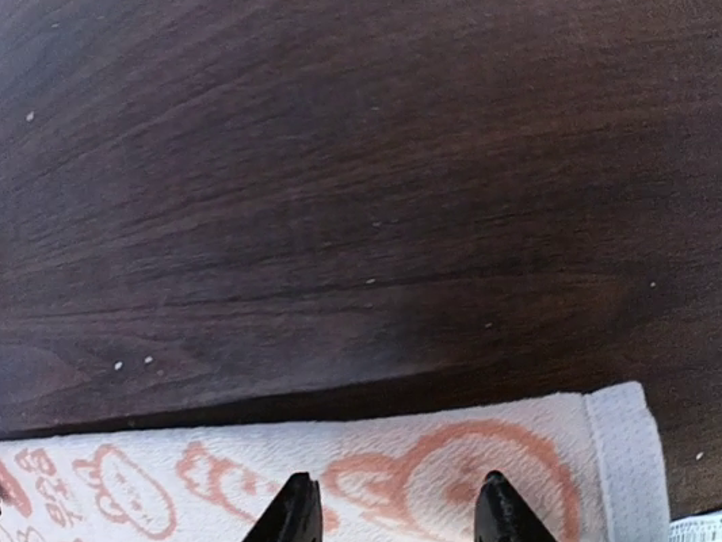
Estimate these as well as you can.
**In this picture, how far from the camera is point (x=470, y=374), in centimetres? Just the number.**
12.6

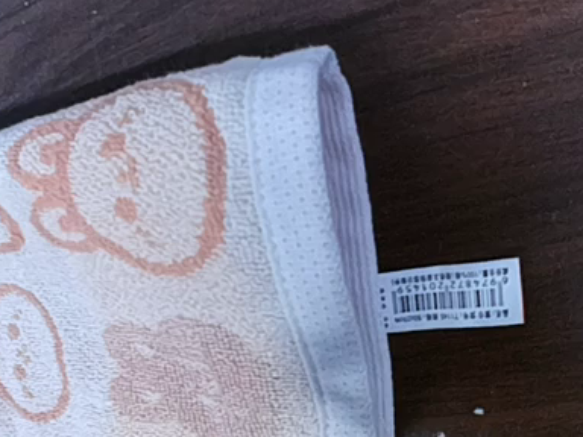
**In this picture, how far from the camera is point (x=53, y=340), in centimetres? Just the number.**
14.7

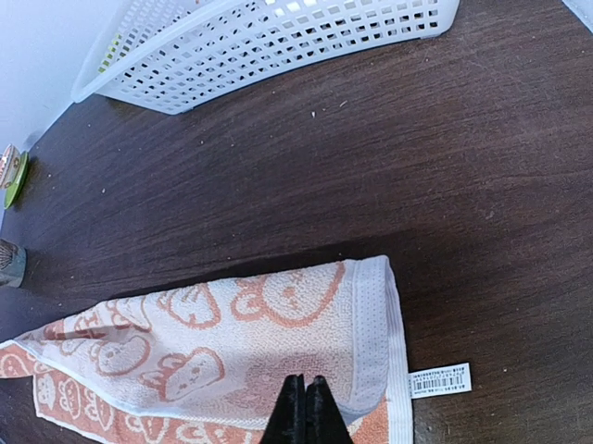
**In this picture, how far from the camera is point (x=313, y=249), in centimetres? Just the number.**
19.2

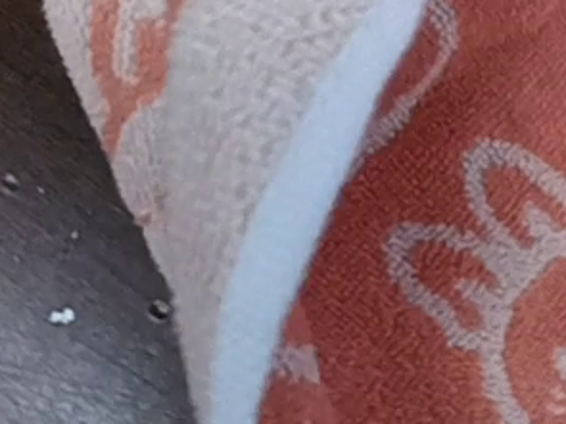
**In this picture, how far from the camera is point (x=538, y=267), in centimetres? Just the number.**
11.3

